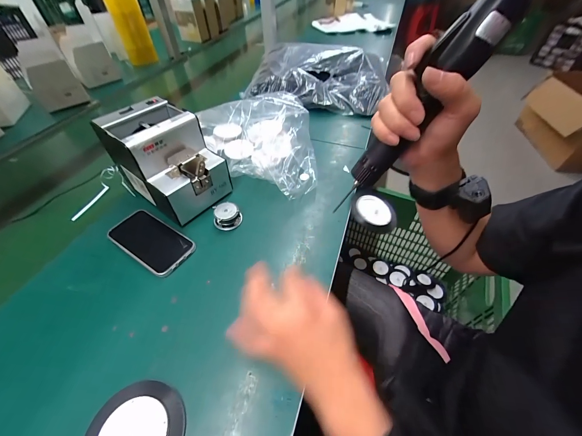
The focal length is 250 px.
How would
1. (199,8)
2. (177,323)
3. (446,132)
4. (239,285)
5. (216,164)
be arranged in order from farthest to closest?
(199,8) > (216,164) > (239,285) > (177,323) > (446,132)

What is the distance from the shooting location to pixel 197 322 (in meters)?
0.35

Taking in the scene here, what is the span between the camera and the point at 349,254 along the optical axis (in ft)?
4.11

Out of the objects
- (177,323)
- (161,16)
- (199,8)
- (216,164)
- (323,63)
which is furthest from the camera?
(199,8)

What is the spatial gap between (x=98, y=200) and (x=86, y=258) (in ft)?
0.50

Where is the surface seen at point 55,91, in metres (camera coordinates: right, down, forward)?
(-0.685, -0.367, 0.740)

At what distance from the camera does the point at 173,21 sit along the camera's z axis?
1184 millimetres

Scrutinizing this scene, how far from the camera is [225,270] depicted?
40.6cm

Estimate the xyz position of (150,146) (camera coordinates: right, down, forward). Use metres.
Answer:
(-0.219, -0.112, 0.396)

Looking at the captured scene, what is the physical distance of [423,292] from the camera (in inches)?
43.63

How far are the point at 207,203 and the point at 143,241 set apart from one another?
0.12 meters

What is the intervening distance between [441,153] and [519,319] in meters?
0.22

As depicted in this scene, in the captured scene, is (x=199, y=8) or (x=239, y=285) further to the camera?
(x=199, y=8)

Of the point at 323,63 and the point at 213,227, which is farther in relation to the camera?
the point at 323,63

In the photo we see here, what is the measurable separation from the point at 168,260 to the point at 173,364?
15.2cm

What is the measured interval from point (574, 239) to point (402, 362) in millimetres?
306

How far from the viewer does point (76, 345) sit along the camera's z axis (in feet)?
1.10

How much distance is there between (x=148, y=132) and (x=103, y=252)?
0.21m

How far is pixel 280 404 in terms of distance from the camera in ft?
0.95

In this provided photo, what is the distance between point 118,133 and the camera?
427 mm

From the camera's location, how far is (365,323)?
497 mm

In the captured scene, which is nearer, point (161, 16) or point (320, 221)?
point (320, 221)

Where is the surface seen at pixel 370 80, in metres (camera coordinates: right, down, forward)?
(0.232, -0.402, 0.746)
